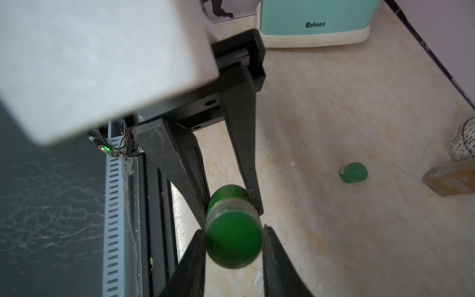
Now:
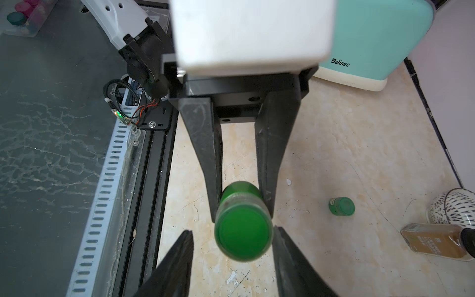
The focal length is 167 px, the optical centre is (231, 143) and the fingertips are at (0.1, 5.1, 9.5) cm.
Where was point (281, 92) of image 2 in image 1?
[232, 89]
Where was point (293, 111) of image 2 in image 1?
[250, 104]
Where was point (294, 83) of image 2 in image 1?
[244, 76]
